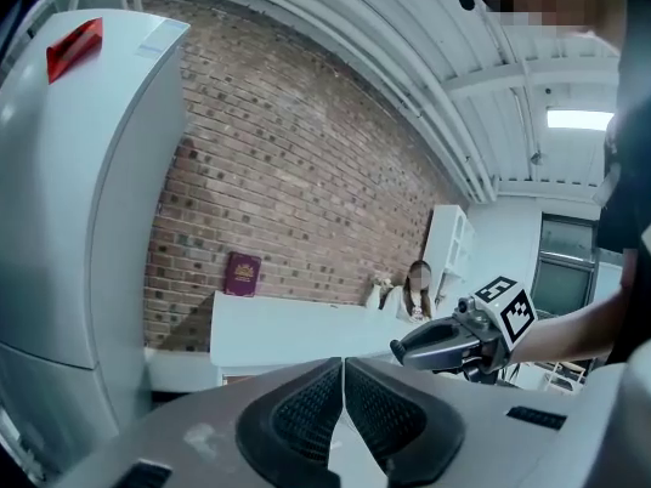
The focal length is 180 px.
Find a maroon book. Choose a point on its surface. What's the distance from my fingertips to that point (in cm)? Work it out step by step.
Where the fingertips would meet: pixel (351, 353), depth ≈ 11.0 cm
Maroon book: pixel (242, 274), depth ≈ 82.8 cm
Forward = object depth - fingertip depth = 82.8 - 11.0 = 71.8 cm
Right of the fingertips ≈ -47.7 cm
Down from the fingertips ≈ -2.7 cm
Total distance = sqrt(forward^2 + right^2 + down^2) = sqrt(71.8^2 + (-47.7)^2 + (-2.7)^2) = 86.2 cm
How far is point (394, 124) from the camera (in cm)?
121.4
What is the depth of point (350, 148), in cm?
105.2
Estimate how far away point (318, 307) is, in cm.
104.9
